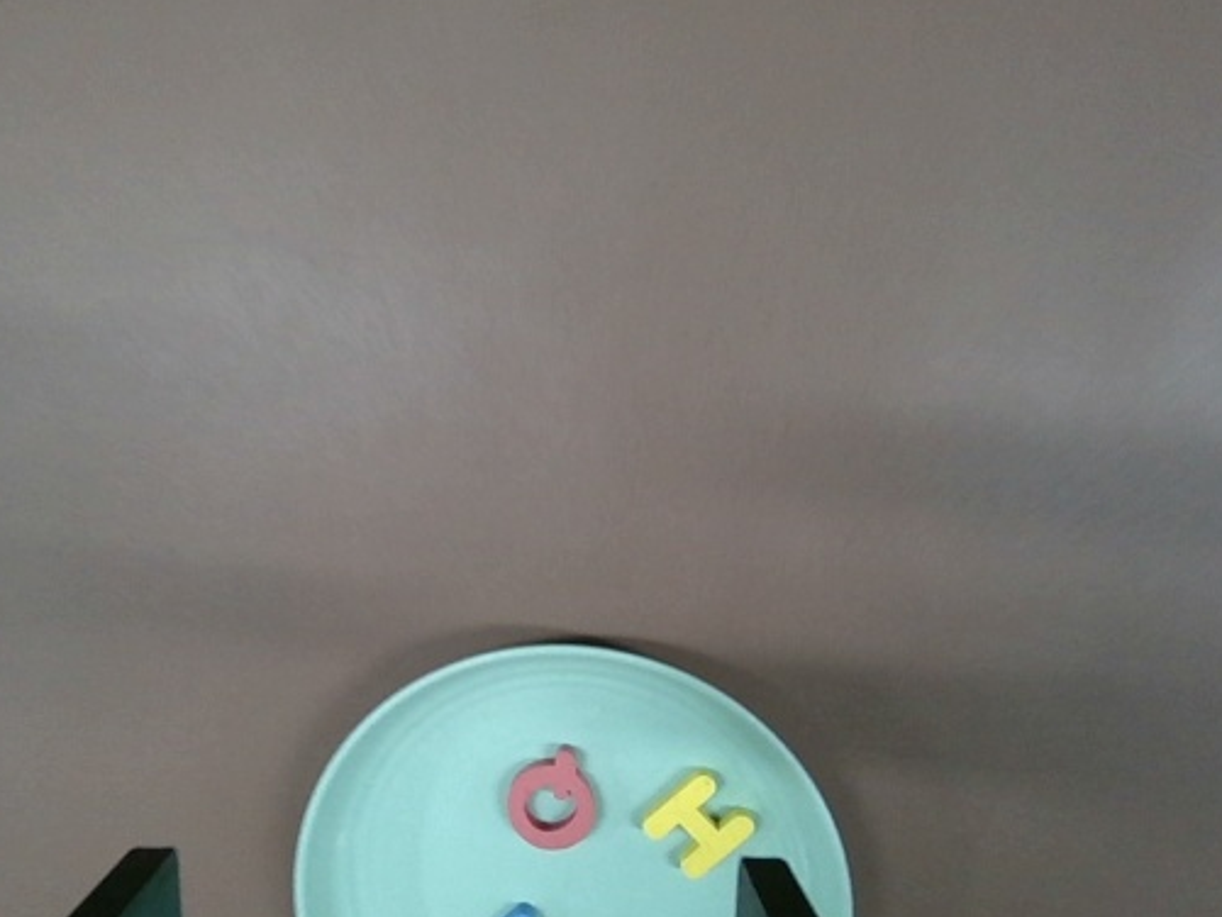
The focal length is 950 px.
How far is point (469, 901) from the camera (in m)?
0.365
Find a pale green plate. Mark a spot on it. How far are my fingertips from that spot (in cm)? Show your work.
Where the fingertips would meet: at (460, 904), depth ≈ 16.4 cm
Pale green plate: at (410, 859), depth ≈ 36.4 cm
Forward = object depth - fingertip depth = 36.4 - 16.4 = 20.0 cm
Right of the fingertips ≈ -3.2 cm
Down from the fingertips ≈ 5.8 cm
Total distance = sqrt(forward^2 + right^2 + down^2) = sqrt(20.0^2 + (-3.2)^2 + 5.8^2) = 21.1 cm
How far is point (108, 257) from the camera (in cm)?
34.7
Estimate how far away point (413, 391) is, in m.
0.340
